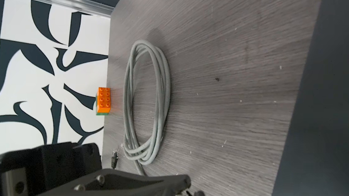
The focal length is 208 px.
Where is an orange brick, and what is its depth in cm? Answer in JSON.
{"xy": [104, 102], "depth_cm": 60.3}
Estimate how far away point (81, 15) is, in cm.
72.1
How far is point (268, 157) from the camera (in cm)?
15.3
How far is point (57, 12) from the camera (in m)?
0.682
